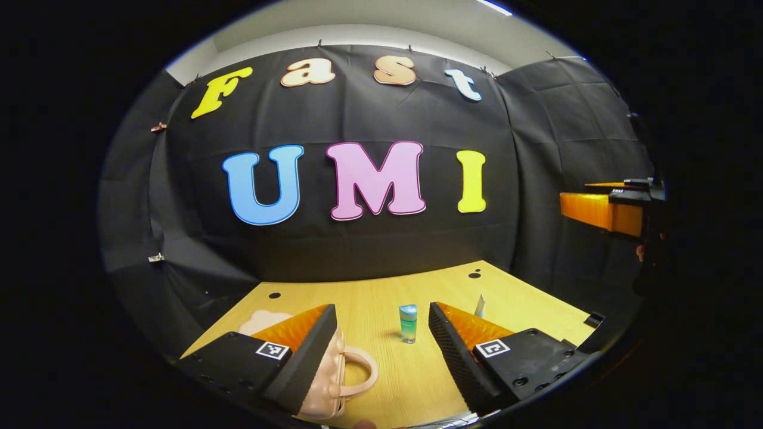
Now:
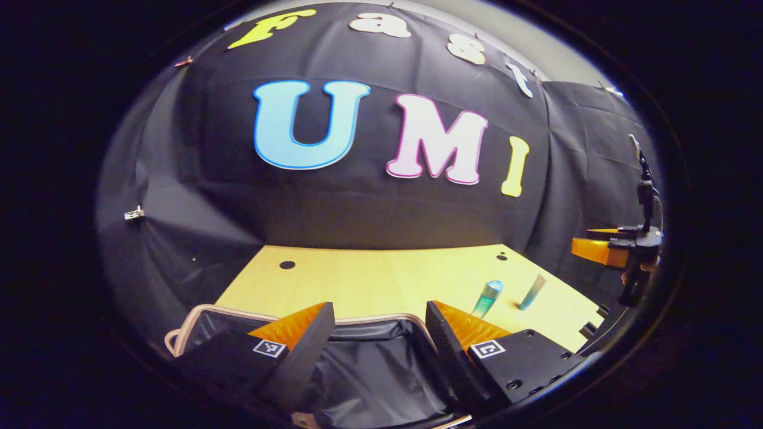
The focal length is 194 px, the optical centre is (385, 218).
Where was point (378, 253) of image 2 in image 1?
[347, 284]
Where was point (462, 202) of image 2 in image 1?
[415, 229]
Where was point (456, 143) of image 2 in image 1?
[391, 178]
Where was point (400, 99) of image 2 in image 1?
[330, 151]
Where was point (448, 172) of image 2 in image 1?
[390, 206]
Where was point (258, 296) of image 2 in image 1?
[252, 319]
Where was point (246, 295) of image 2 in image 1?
[242, 318]
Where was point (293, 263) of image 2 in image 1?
[279, 294]
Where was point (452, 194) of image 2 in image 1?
[401, 225]
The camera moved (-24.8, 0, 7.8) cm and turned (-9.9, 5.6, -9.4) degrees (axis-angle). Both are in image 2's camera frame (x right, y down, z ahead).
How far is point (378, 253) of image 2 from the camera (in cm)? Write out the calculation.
Same point in image 1: (347, 284)
Lens distortion: too large to triangulate
Depth ~ 70.4 cm
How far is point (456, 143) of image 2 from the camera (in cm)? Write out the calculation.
Same point in image 1: (391, 178)
Lens distortion: too large to triangulate
Depth ~ 58.6 cm
